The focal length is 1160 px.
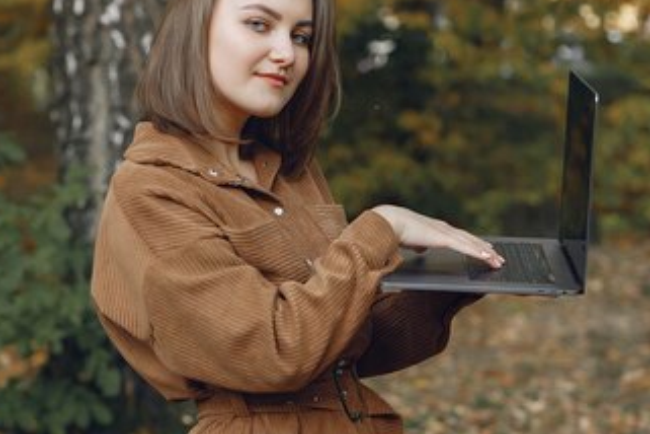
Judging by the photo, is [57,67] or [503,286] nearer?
[503,286]

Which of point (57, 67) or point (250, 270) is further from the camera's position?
point (57, 67)

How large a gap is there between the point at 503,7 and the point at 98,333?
557 cm

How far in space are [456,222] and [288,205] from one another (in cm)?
768

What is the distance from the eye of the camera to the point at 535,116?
11.3 metres

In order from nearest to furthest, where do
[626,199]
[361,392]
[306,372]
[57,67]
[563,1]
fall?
1. [306,372]
2. [361,392]
3. [57,67]
4. [563,1]
5. [626,199]

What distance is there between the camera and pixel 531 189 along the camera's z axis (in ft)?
32.7

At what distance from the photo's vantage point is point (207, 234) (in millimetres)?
1787

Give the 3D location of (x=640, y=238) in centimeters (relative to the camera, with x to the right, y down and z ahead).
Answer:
(289, 19, 1073)

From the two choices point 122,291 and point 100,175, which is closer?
point 122,291

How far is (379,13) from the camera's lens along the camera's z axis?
375 inches

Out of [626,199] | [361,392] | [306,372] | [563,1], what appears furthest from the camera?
[626,199]

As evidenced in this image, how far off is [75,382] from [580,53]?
244 inches

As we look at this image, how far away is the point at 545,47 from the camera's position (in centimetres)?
919

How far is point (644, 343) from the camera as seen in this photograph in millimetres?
7249

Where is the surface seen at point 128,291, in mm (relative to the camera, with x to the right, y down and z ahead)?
(-318, 120, 1865)

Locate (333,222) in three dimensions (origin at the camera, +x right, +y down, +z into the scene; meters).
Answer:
(0.01, 0.01, 2.17)

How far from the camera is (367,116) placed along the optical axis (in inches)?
371

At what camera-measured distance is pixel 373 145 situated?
30.3 ft

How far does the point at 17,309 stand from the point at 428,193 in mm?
5286

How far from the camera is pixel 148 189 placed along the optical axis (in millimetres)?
1821

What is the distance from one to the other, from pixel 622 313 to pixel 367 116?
2627 mm

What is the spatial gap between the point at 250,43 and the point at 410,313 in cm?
61
